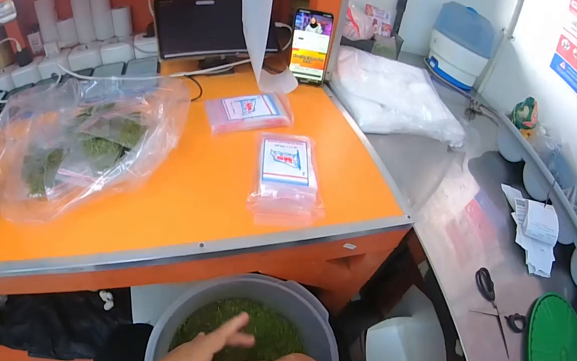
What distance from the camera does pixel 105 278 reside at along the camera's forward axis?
332 millimetres

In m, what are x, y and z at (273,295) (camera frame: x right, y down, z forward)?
(-0.019, 0.173, 0.445)

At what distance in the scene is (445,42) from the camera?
94.8 centimetres

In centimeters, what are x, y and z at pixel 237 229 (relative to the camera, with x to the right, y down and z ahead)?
(-5.9, 5.7, 35.3)

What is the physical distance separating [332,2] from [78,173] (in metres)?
0.533

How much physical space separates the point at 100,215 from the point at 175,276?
0.122 metres

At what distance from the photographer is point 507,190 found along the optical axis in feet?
1.912

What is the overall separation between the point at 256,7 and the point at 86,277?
0.509 meters

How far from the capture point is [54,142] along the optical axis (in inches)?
13.72

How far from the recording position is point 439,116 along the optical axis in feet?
2.152

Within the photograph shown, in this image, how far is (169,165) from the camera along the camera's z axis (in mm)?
400

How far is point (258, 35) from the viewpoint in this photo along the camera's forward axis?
51.5 centimetres

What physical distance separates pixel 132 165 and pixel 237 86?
0.946 feet

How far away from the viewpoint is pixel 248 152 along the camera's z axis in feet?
1.429

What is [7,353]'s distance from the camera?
2.023 ft

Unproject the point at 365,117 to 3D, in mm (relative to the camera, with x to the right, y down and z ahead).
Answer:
(156, -126, 596)
